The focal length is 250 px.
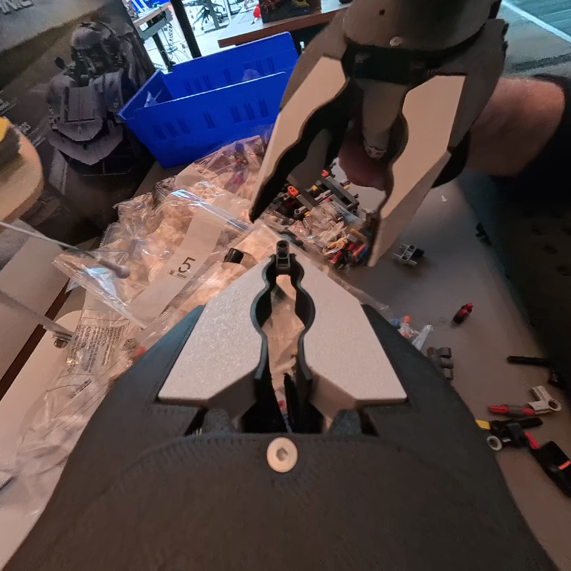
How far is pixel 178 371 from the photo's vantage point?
0.070m

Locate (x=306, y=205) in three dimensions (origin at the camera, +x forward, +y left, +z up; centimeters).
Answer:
(29.6, -2.5, 9.7)

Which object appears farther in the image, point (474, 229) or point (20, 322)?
point (20, 322)

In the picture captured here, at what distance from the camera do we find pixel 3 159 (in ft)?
0.522

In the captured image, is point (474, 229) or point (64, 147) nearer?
point (474, 229)

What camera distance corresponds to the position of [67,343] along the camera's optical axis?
26.3 centimetres

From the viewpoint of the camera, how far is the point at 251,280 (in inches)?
4.29

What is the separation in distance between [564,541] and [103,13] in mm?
785

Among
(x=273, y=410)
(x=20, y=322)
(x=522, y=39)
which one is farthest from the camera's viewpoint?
(x=522, y=39)

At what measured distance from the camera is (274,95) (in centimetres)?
36.7

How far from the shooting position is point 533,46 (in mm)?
1881

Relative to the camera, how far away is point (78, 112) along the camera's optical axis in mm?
357

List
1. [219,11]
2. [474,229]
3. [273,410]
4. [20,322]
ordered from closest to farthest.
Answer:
[273,410]
[474,229]
[20,322]
[219,11]

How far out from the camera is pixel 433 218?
0.278 m

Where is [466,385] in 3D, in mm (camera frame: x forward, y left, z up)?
(187, -135, -74)

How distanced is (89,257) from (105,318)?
70mm

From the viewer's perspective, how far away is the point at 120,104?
427 mm

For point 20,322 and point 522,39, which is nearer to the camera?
point 20,322

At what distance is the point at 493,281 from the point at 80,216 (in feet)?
1.716

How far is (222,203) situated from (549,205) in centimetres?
33.6

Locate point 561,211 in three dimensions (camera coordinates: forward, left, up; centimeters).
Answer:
(22.6, -25.1, 6.8)

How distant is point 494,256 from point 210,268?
0.281 meters

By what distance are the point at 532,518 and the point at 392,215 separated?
0.193m
